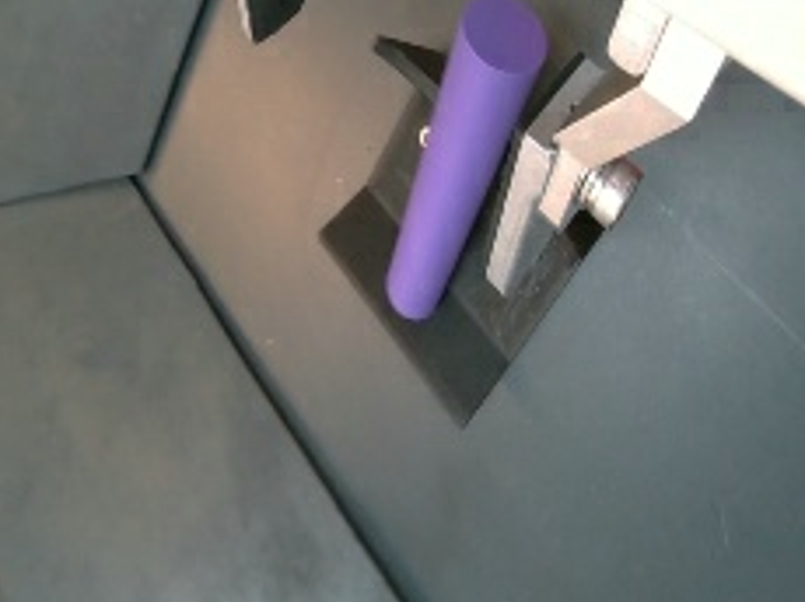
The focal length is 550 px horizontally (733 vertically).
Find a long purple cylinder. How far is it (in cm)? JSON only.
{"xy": [460, 155], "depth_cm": 22.1}
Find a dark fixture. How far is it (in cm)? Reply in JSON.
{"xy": [442, 355], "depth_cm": 31.1}
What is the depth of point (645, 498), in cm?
28.6
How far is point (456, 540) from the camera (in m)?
0.347
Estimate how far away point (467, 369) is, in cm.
30.8
